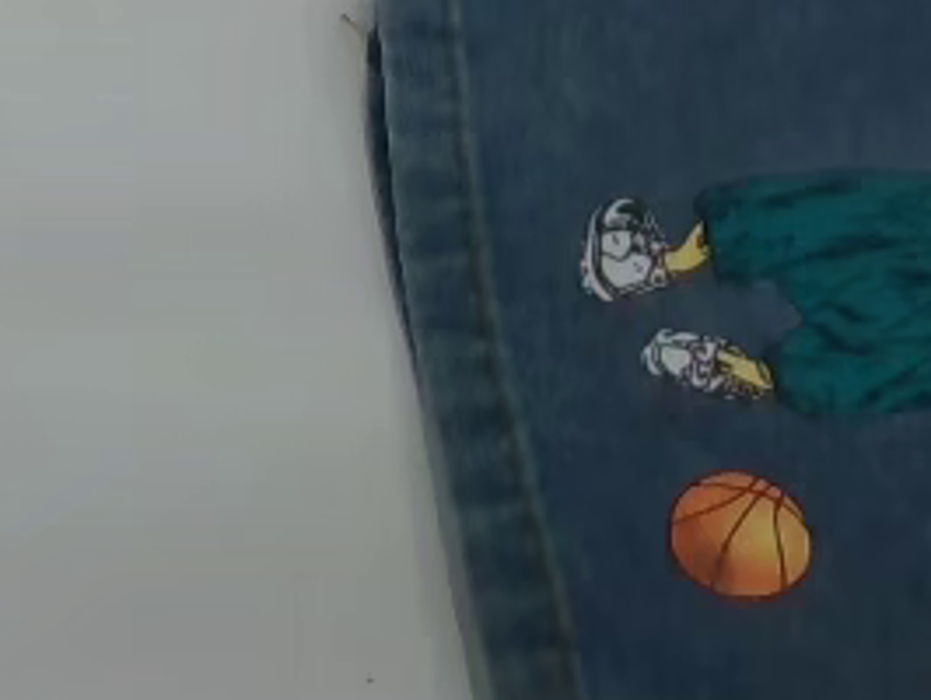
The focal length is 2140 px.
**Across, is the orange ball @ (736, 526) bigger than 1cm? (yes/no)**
yes

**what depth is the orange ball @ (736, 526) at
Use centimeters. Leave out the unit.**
41.5

